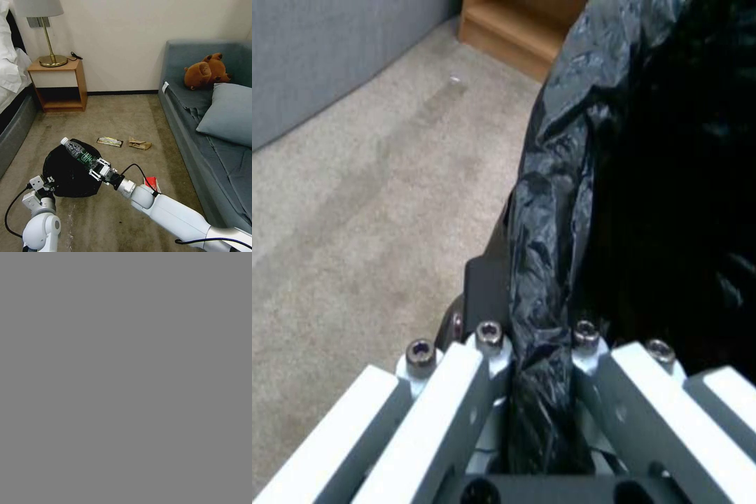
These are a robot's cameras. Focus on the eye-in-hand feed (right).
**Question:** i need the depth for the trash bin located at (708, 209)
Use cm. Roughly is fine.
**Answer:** 20cm

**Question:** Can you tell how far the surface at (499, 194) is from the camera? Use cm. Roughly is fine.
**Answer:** 65cm

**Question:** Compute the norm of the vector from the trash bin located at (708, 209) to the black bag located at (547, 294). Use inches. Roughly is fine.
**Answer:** 6in

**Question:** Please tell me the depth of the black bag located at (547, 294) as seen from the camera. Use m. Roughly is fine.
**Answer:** 0.10m

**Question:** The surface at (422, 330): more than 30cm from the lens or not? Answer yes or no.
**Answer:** yes

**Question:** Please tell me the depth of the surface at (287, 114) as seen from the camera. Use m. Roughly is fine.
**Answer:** 0.55m

